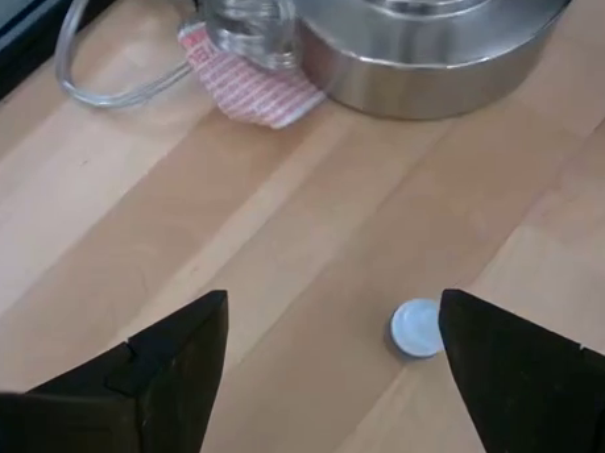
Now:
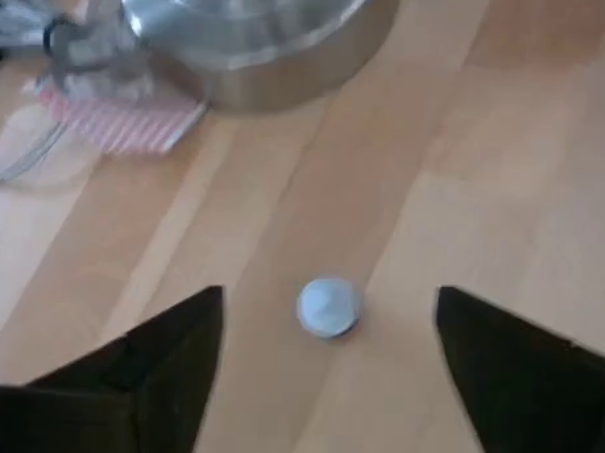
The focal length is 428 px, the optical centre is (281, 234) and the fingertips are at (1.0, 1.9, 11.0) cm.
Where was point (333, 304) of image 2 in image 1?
[426, 325]
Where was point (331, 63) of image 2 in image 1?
[460, 90]
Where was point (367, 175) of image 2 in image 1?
[469, 210]
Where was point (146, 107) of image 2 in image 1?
[278, 78]
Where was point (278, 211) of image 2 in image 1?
[373, 218]
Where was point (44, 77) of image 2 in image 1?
[193, 19]
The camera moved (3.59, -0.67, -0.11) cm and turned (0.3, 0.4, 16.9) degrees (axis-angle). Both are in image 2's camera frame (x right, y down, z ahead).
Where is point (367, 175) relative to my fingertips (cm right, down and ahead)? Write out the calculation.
In image 1: (469, 210)
Lens distortion: small
Without the rotation = (469, 210) rotated by (-0.3, -0.4, -16.9) degrees = (451, 159)
Shift in x = 451 - 367 = 84 px
Pixels from centre = 451 - 281 = 170 px
Depth = (focal length · move right - pixels from centre · move ahead) / shift = (428 · 3.59 - 170 · (-0.11)) / 84 = (1536.52 - (-18.7)) / 84 = 1555.22 / 84 = 18.5 cm
Right of the camera = (x - centre x) · depth / focal length = (367 - 281) · 18.5 / 428 = 3.7 cm
Down from the camera = (y - centre y) · depth / focal length = (175 - 234) · 18.5 / 428 = -2.6 cm
From the fingertips = (right, down, depth) - fingertips = (3.7, -2.6, 18.5) - (1.0, 1.9, 11.0) = (2.7, -4.5, 7.5) cm
Between the fingers? no
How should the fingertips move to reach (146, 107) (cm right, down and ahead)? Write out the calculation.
In image 1: (278, 78)
Lens distortion: small
Without the rotation = (278, 78) rotated by (-0.3, -0.4, -16.9) degrees = (230, 88)
Shift in x = 230 - 146 = 84 px
Pixels from centre = 230 - 281 = -51 px
Depth = (focal length · move right - pixels from centre · move ahead) / shift = (428 · 3.59 - (-51) · (-0.11)) / 84 = (1536.52 - 5.61) / 84 = 1530.91 / 84 = 18.2 cm
Right of the camera = (x - centre x) · depth / focal length = (146 - 281) · 18.2 / 428 = -5.7 cm
Down from the camera = (y - centre y) · depth / focal length = (107 - 234) · 18.2 / 428 = -5.4 cm
From the fingertips = (right, down, depth) - fingertips = (-5.7, -5.4, 18.2) - (1.0, 1.9, 11.0) = (-6.7, -7.3, 7.2) cm
Between the fingers? no
